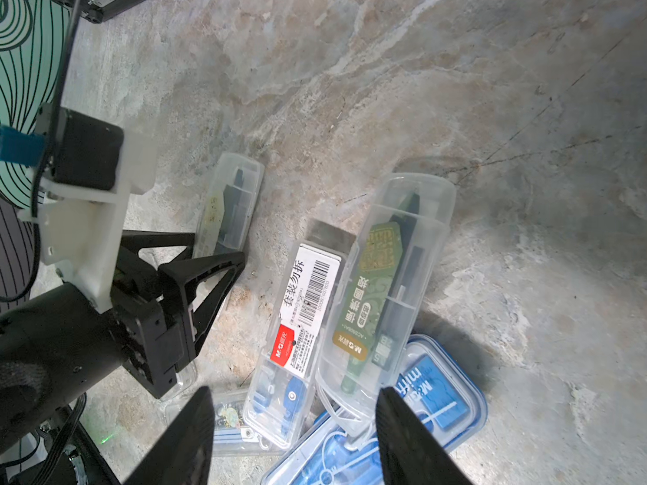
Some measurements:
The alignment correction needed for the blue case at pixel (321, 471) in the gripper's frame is 2.0 cm right and 11.6 cm down.
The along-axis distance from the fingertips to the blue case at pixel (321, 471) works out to 4.0 cm.
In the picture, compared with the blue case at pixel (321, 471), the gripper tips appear higher.
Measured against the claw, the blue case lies right.
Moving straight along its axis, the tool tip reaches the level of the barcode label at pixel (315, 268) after 10.3 cm.
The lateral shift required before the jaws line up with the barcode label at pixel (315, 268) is 1.7 cm right.
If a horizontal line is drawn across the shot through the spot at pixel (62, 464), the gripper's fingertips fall above it.
